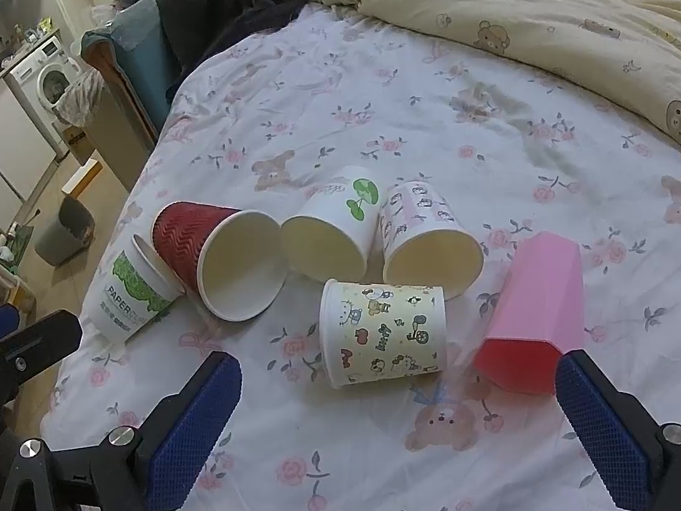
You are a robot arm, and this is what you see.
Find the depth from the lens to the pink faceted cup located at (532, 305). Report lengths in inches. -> 8.2 inches
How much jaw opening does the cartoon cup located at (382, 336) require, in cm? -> 7.1 centimeters
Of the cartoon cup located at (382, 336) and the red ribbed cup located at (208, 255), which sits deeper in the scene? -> the red ribbed cup
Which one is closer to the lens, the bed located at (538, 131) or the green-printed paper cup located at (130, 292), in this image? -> the green-printed paper cup
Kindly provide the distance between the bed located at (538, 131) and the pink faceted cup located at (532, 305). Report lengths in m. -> 0.234 meters
